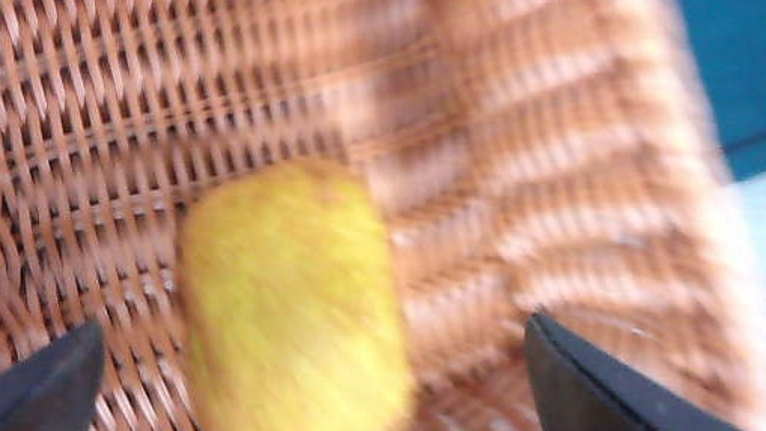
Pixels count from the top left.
The off-center distance of the golden oval fruit at (294, 315) from the gripper centerline is 6 mm left.
The remaining forward travel before the fingers are even with the golden oval fruit at (294, 315) is 17 mm.
